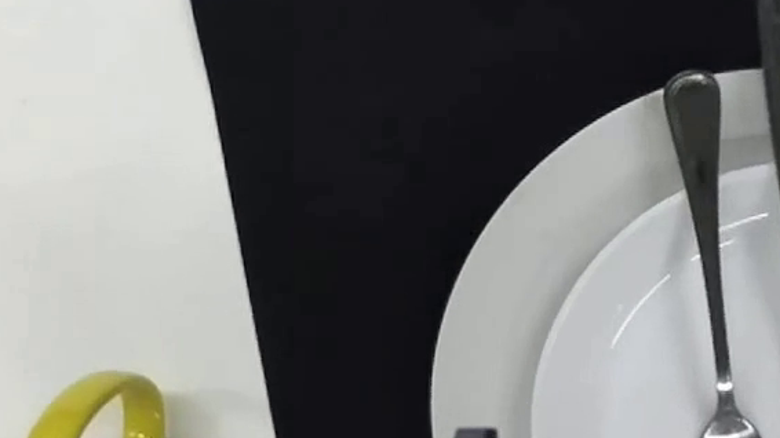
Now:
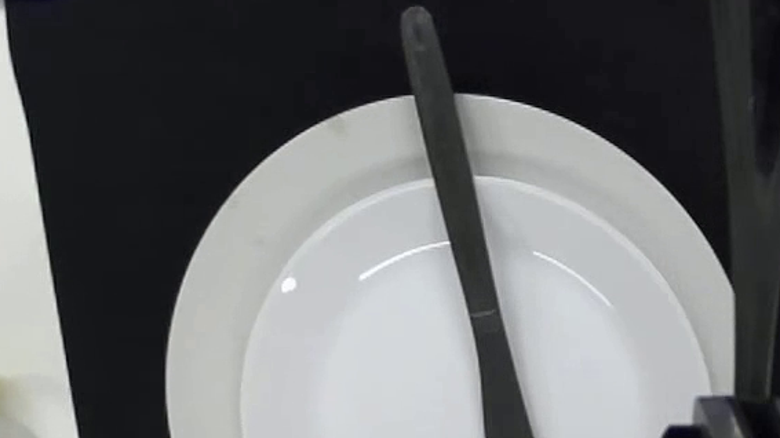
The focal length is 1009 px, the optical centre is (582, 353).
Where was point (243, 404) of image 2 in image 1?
[524, 416]
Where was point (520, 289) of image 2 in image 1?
out of view
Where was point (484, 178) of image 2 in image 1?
out of view
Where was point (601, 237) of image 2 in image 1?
out of view
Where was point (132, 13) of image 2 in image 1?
out of view
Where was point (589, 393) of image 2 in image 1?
out of view
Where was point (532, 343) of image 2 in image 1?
out of view
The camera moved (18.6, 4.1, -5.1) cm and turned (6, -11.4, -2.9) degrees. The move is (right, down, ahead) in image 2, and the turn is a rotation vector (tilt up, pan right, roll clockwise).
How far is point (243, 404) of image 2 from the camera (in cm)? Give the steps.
In image 1: (524, 416)
Lens distortion: small
With the camera's turn undone = (524, 416) rotated by (-6, 11.4, 2.9) degrees = (720, 526)
Disparity in x = 720 - 243 = 477 px
Pixels from centre = 720 - 582 = 138 px
Depth = (focal length · move right - pixels from centre · move ahead) / disparity = (1009 · 18.6 - 138 · (-5.1)) / 477 = (18767.4 - (-703.8)) / 477 = 19471.2 / 477 = 40.8 cm
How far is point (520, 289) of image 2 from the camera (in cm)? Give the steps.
In image 1: out of view, so can't triangulate
Depth ≈ 38.5 cm
